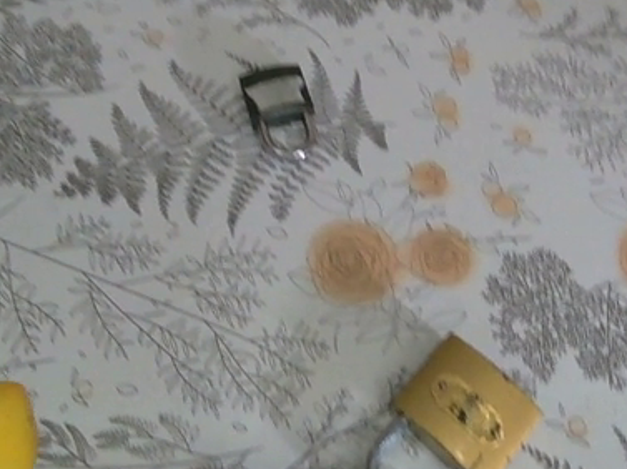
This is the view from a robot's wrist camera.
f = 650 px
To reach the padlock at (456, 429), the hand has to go right.
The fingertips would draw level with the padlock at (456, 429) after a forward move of 108 millimetres.
